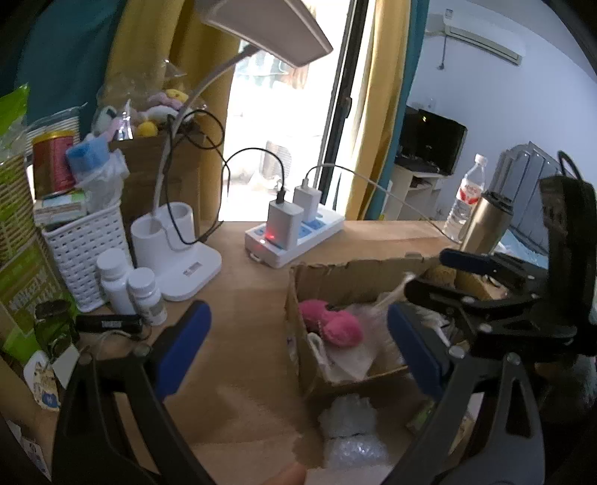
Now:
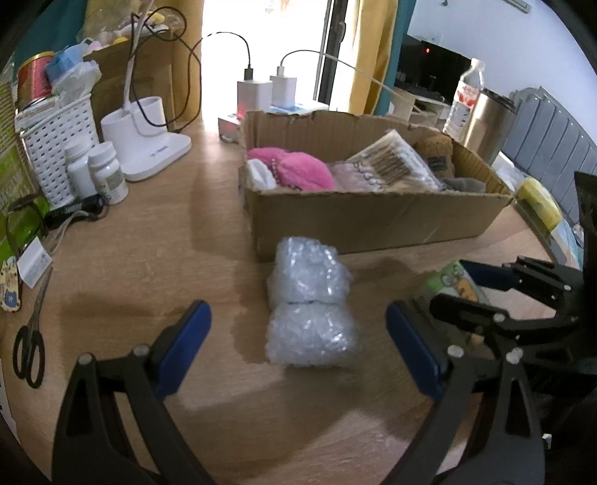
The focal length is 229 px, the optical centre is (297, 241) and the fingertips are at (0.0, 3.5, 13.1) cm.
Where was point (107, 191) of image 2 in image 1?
[149, 316]
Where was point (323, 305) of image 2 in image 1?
[362, 436]
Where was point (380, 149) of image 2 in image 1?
[400, 297]
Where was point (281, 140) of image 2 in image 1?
[317, 286]
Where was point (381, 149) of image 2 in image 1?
[401, 297]
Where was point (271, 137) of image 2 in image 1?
[308, 284]
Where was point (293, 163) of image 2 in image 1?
[337, 331]
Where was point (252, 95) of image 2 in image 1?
[285, 225]
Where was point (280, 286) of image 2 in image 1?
[335, 429]
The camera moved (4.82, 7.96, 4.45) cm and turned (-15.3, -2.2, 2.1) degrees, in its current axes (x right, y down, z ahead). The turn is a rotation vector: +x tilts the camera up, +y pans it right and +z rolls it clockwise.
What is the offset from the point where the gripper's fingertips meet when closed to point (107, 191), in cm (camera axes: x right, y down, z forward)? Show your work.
Same point in image 1: (149, 316)
Lens distortion: too large to triangulate
Estimated depth: about 16.9 cm
Right of the camera: about -19.2 cm
Down from the camera: about -5.0 cm
Offset = (right, down, depth) - fingertips = (-19.2, -5.0, 16.9) - (0.0, 3.5, 13.1) = (-19.2, -8.5, 3.8) cm
Between the fingers? no
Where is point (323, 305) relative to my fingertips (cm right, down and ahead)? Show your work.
Same point in image 1: (362, 436)
Lens distortion: too large to triangulate
Estimated depth: about 11.3 cm
Right of the camera = (x - centre x) * depth / focal length = (323 - 297) * 11.3 / 229 = 1.3 cm
Down from the camera = (y - centre y) * depth / focal length = (305 - 241) * 11.3 / 229 = 3.2 cm
Offset = (right, down, depth) - fingertips = (1.3, 3.2, 11.3) - (0.0, 3.5, 13.1) = (1.3, -0.3, -1.8) cm
Between the fingers? yes
